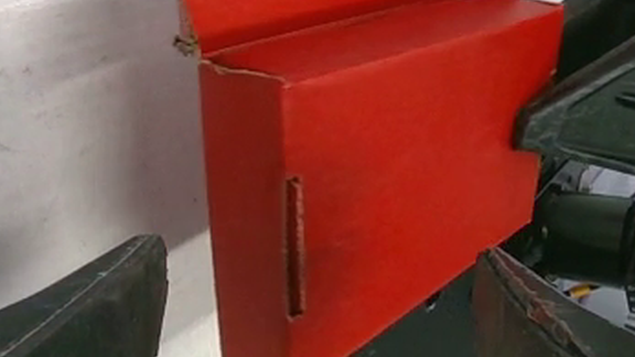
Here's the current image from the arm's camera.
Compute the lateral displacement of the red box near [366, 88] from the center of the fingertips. 1.0 cm to the right
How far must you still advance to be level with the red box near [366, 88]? 3.6 cm
